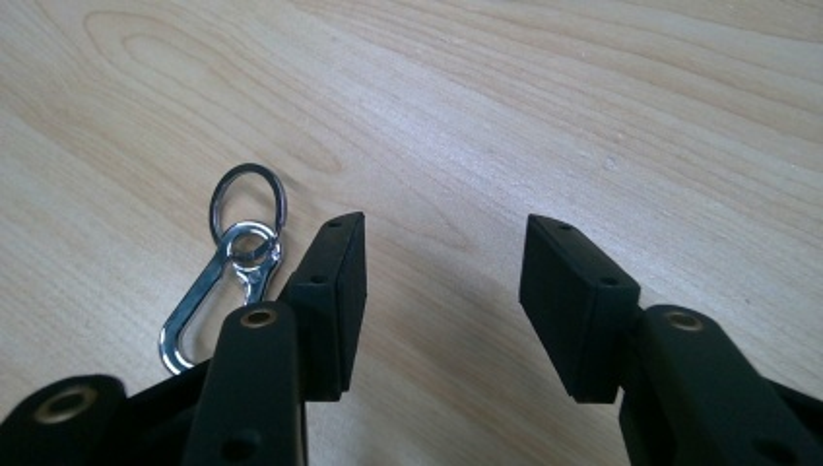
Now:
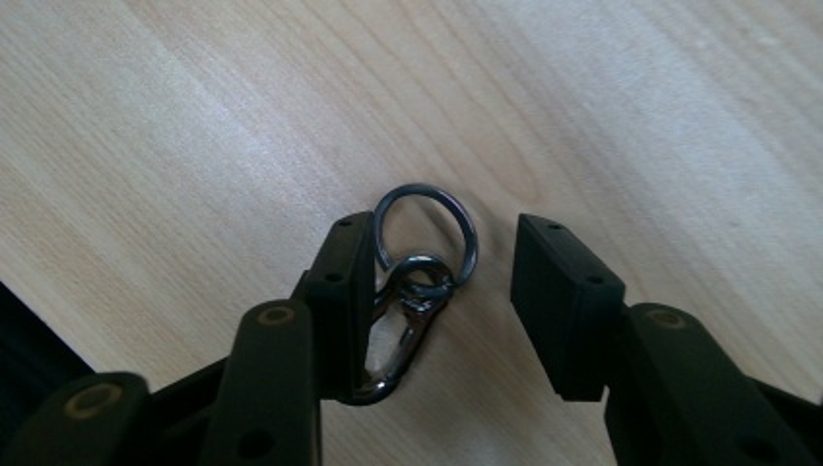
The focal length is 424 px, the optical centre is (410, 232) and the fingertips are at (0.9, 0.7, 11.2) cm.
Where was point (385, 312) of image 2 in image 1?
[220, 277]
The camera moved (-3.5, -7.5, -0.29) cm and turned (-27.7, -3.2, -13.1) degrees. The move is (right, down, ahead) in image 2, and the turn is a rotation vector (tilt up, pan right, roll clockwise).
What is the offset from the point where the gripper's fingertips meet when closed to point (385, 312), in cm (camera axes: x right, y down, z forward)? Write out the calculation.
In image 1: (220, 277)
Lens distortion: small
Without the rotation = (220, 277) rotated by (27.7, 3.2, 13.1) degrees = (251, 20)
Parallax in y = 20 - 312 = -292 px
Pixels from centre = 20 - 232 = -212 px
Depth = (focal length · move down - pixels from centre · move ahead) / parallax = (424 · (-7.5) - (-212) · (-0.29)) / (-292) = (-3180 - 61.48) / (-292) = -3241.48 / (-292) = 11.1 cm
Right of the camera = (x - centre x) · depth / focal length = (385 - 410) · 11.1 / 424 = -0.7 cm
Down from the camera = (y - centre y) · depth / focal length = (312 - 232) · 11.1 / 424 = 2.1 cm
From the fingertips = (right, down, depth) - fingertips = (-0.7, 2.1, 11.1) - (0.9, 0.7, 11.2) = (-1.6, 1.4, -0.1) cm
Between the fingers? maybe
